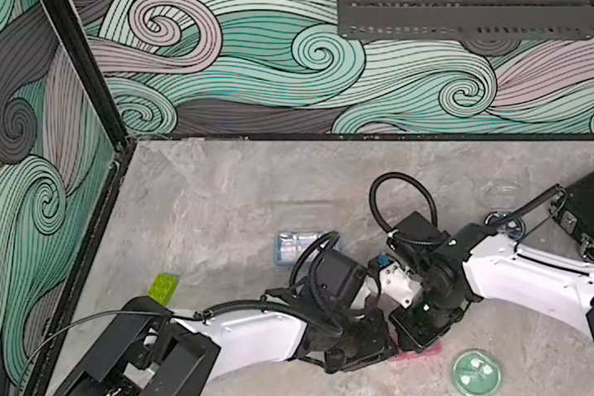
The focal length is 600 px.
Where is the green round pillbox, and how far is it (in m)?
(477, 375), 0.899 m
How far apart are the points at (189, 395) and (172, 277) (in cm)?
55.6
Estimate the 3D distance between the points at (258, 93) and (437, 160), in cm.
39.6
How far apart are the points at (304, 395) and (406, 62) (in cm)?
62.7
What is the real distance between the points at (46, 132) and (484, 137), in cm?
82.4
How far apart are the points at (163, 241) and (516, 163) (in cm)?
69.0
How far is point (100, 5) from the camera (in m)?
1.047
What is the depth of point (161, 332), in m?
0.522
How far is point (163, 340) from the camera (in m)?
0.523
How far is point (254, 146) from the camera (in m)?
1.236
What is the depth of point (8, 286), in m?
0.917
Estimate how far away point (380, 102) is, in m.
1.202
